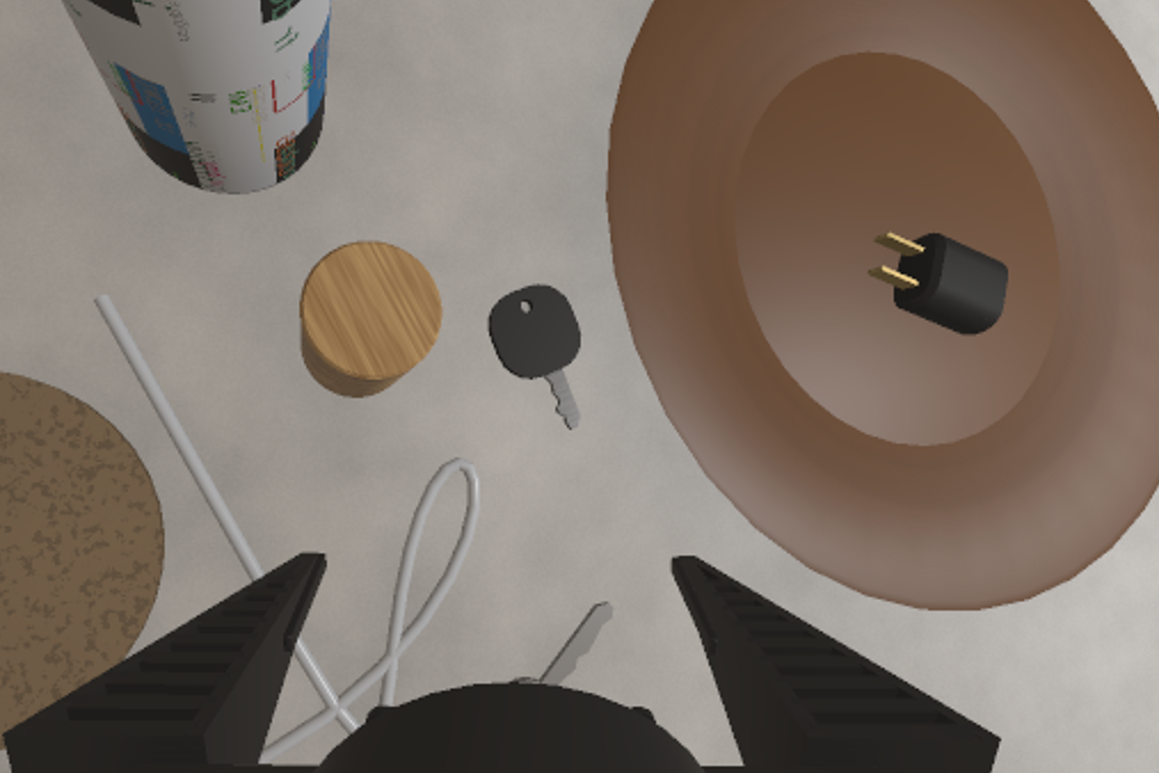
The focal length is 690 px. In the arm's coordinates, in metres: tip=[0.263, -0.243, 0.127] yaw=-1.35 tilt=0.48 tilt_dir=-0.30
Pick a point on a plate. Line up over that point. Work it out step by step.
Plate: at (908, 126)
Spot straight below the gripper: (467, 544)
Gap right in the picture ≈ 0.169 m
Gap up in the picture ≈ 0.152 m
Picture right, in the arm's axes = (cos(yaw), sin(yaw)) = (cos(-1.35), sin(-1.35)) = (0.219, -0.976)
Picture up, in the arm's axes = (-sin(yaw), cos(yaw)) = (0.976, 0.219)
Move = gap right × picture right + gap up × picture up = 0.169 × (0.219, -0.976) + 0.152 × (0.976, 0.219) = (0.185, -0.132) m
Target = tip + move = (0.263, -0.243) + (0.185, -0.132) = (0.448, -0.375) m
Distance to move = √(0.185² + (-0.132)²) = 0.227 m
Lined up already (within 0.02 m)? 0.227 ≥ 0.02, so no
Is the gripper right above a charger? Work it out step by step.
Charger: at (945, 282)
Spot straight below the gripper: (467, 544)
Gap right in the picture ≈ 0.160 m
Gap up in the picture ≈ 0.086 m
Picture right, in the arm's axes = (cos(yaw), sin(yaw)) = (cos(-1.35), sin(-1.35)) = (0.219, -0.976)
Picture up, in the arm's axes = (-sin(yaw), cos(yaw)) = (0.976, 0.219)
Move = gap right × picture right + gap up × picture up = 0.160 × (0.219, -0.976) + 0.086 × (0.976, 0.219) = (0.119, -0.137) m
Target = tip + move = (0.263, -0.243) + (0.119, -0.137) = (0.382, -0.380) m
Distance to move = √(0.119² + (-0.137)²) = 0.181 m
Lined up (within 0.02 m)? 0.181 ≥ 0.02, so no
